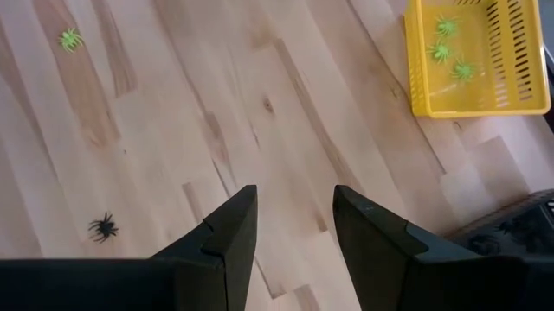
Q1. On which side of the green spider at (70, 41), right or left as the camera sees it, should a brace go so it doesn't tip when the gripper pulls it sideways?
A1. right

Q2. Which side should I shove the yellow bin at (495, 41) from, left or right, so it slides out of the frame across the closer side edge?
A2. left

